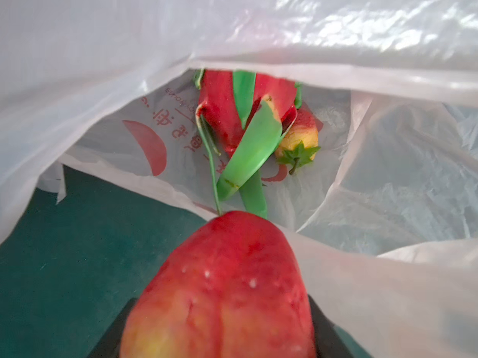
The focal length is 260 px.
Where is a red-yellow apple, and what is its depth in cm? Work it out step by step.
Pixel: (220, 284)
Edges: (133, 309), (310, 309)
Apparent span = 310 - 133 = 177 px
True span ≈ 5.2 cm
Distance from the camera = focal length * true span / apparent span = 260 * 5.2 / 177 = 7.6 cm
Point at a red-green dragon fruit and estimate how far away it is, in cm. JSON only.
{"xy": [223, 105], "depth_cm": 21.2}
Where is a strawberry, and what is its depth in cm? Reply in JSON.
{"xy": [301, 133], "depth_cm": 25.1}
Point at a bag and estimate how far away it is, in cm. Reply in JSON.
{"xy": [366, 25], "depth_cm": 6.1}
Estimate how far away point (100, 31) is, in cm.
6.8
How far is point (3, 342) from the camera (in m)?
0.195
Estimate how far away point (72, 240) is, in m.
0.220
